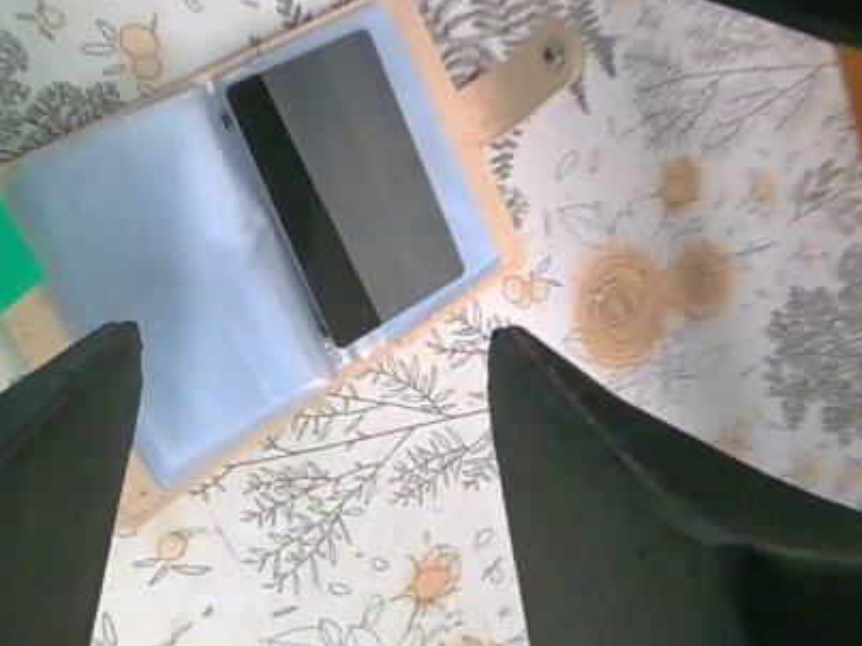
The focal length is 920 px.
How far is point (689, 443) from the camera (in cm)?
9.6
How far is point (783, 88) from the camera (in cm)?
37.8
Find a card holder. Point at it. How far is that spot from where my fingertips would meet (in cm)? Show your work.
Where the fingertips would meet: pixel (316, 344), depth ≈ 14.9 cm
Card holder: pixel (176, 206), depth ≈ 26.1 cm
Ahead = object depth - fingertip depth = 26.1 - 14.9 = 11.2 cm
Right of the fingertips ≈ -4.1 cm
Down from the fingertips ≈ -2.5 cm
Total distance = sqrt(ahead^2 + right^2 + down^2) = sqrt(11.2^2 + (-4.1)^2 + (-2.5)^2) = 12.2 cm
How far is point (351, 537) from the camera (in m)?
0.289
